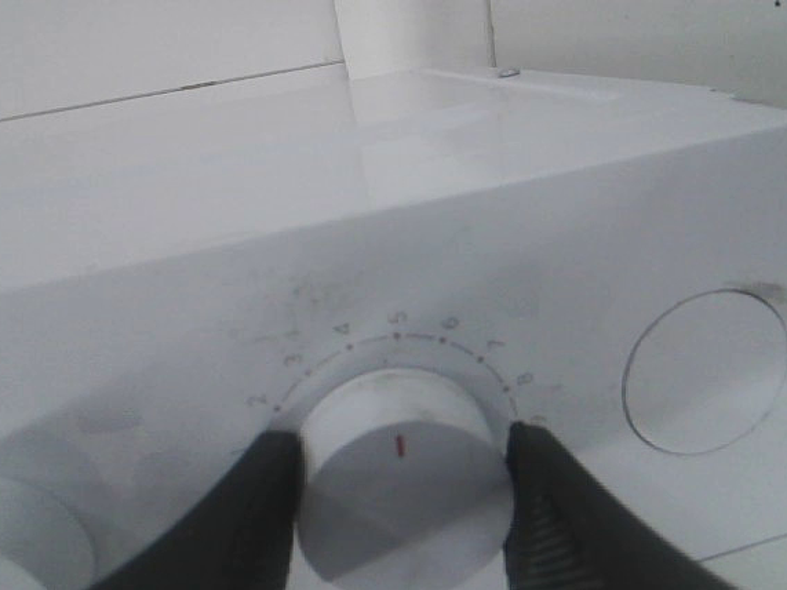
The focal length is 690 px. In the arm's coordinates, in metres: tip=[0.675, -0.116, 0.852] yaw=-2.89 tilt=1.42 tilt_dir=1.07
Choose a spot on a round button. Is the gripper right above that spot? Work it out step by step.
Round button: pixel (704, 374)
Where the gripper would land: (399, 483)
Offset right in the picture ~ -0.008 m, ignoring height (the point only appears right of the landing spot because of the viewpoint)
Offset up in the picture ~ -0.006 m, ignoring height (the point only appears above the landing spot because of the viewpoint)
Picture right, in the arm's axes = (cos(yaw), sin(yaw)) = (cos(-2.89), sin(-2.89)) = (-0.969, -0.249)
Picture up, in the arm's axes = (-sin(yaw), cos(yaw)) = (0.249, -0.969)
Move = offset right * picture right + offset up * picture up = -0.008 * (-0.969, -0.249) + (-0.006) * (0.249, -0.969) = (0.006, 0.008) m
New position = tip + move = (0.675, -0.116) + (0.006, 0.008) = (0.681, -0.108) m
Distance to move = sqrt(0.006**2 + 0.008**2) = 0.010 m
Lined up (within 0.02 m)? 0.010 < 0.02, so yes
